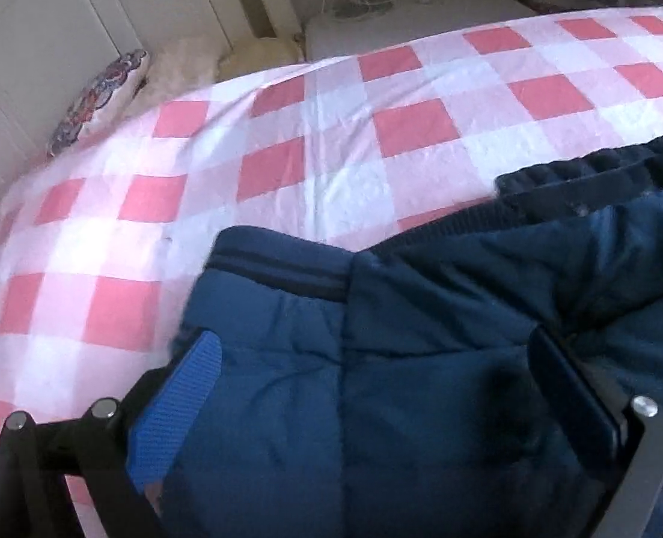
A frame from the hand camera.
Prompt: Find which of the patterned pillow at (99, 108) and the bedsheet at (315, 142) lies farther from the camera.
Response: the patterned pillow

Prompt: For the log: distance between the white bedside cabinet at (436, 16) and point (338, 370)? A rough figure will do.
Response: 83 cm

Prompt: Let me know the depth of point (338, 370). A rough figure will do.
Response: 13 cm

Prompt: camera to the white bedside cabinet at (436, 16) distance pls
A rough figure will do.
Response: 67 cm

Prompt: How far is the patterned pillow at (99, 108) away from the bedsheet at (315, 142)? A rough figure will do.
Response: 65 cm

